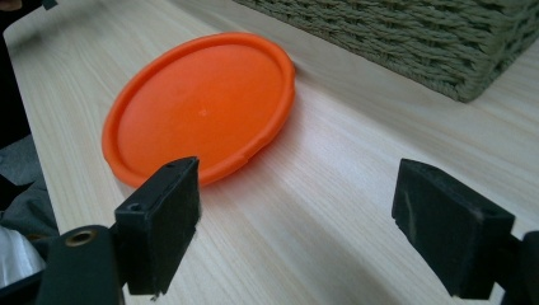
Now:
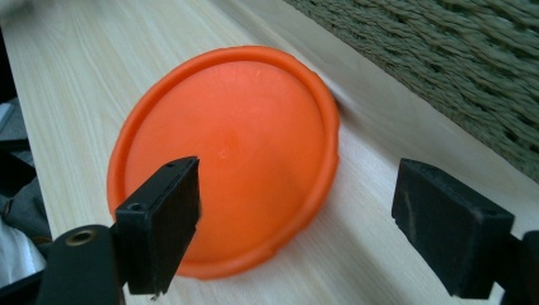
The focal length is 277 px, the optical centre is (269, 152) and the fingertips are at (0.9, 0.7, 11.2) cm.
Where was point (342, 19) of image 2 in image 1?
[293, 7]
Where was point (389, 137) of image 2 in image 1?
[336, 83]
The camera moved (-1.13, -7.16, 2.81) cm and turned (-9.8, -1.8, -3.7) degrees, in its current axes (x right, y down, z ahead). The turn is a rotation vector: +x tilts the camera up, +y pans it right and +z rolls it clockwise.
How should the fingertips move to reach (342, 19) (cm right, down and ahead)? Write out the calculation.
Same point in image 1: (293, 7)
Lens distortion: small
With the camera's turn undone = (293, 7) rotated by (9.8, 1.8, 3.7) degrees = (317, -58)
Parallax in y = -58 − 19 = -77 px
Pixels from centre = -58 − 152 = -210 px
Depth = (focal length × move down − pixels from centre × move ahead) / parallax = (277 × (-7.16) − (-210) × 2.81) / (-77) = (-1983.32 − (-590.1)) / (-77) = -1393.22 / (-77) = 18.1 cm
Right of the camera = (x − centre x) × depth / focal length = (342 − 269) × 18.1 / 277 = 4.8 cm
Down from the camera = (y − centre y) × depth / focal length = (19 − 152) × 18.1 / 277 = -8.7 cm
From the fingertips = (right, down, depth) − fingertips = (4.8, -8.7, 18.1) − (0.9, 0.7, 11.2) = (3.9, -9.4, 6.9) cm
Between the fingers? no
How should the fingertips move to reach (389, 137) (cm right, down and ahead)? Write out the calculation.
Same point in image 1: (336, 83)
Lens distortion: small
With the camera's turn undone = (336, 83) rotated by (9.8, 1.8, 3.7) degrees = (356, 34)
Parallax in y = 34 − 137 = -103 px
Pixels from centre = 34 − 152 = -118 px
Depth = (focal length × move down − pixels from centre × move ahead) / parallax = (277 × (-7.16) − (-118) × 2.81) / (-103) = (-1983.32 − (-331.58)) / (-103) = -1651.74 / (-103) = 16.0 cm
Right of the camera = (x − centre x) × depth / focal length = (389 − 269) × 16.0 / 277 = 6.9 cm
Down from the camera = (y − centre y) × depth / focal length = (137 − 152) × 16.0 / 277 = -0.9 cm
From the fingertips = (right, down, depth) − fingertips = (6.9, -0.9, 16.0) − (0.9, 0.7, 11.2) = (6.0, -1.6, 4.8) cm
Between the fingers? no
